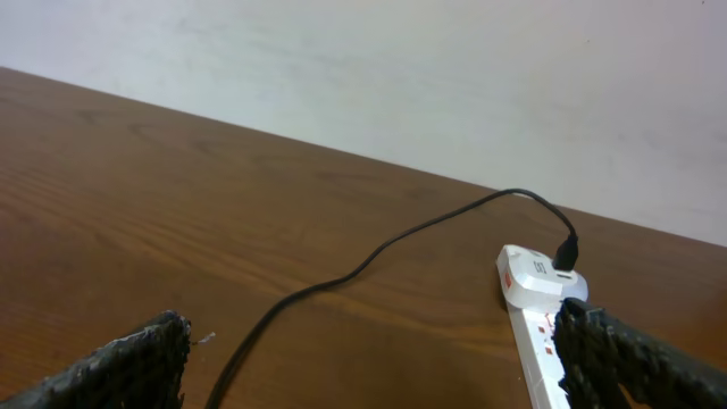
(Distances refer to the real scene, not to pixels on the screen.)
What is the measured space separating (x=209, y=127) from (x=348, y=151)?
0.235 metres

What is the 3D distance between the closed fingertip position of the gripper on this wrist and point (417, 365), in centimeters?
22.2

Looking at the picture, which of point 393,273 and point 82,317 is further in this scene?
point 393,273

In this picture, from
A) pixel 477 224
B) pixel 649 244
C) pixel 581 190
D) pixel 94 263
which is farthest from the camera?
pixel 581 190

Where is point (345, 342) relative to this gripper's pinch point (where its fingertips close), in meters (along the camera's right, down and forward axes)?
(-0.011, 0.078, 0.202)

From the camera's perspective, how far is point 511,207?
56.1 centimetres

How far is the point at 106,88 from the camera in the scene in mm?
663

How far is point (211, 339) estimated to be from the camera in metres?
0.277

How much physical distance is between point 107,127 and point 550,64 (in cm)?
65.8

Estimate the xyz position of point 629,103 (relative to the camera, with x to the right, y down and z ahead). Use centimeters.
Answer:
(38.8, -14.2, 52.5)

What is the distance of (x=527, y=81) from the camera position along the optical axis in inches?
21.16

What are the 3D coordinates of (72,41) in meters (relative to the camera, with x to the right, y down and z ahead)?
(-0.499, -0.279, 0.633)

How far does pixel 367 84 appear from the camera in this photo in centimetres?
57.9

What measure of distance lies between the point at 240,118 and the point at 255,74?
0.275 feet

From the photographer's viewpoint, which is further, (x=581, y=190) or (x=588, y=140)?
(x=581, y=190)

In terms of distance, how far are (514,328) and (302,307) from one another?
0.194 meters

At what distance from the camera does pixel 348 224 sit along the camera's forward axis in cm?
44.3

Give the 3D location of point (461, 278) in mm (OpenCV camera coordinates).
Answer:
(108, 81, 393)

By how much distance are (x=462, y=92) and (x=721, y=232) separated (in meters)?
0.473

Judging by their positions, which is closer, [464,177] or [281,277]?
[281,277]

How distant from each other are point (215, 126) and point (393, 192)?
0.327 m

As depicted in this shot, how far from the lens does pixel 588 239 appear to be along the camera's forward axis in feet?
1.701

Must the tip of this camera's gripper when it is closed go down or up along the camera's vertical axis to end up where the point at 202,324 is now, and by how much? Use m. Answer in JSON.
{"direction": "down", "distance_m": 0.060}

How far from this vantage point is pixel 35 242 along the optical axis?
0.329 m

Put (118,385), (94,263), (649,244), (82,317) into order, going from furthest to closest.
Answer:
(649,244), (94,263), (82,317), (118,385)

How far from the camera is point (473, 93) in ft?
1.833

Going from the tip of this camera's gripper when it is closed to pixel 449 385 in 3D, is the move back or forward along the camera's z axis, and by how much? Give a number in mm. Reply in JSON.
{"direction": "forward", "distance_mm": 185}
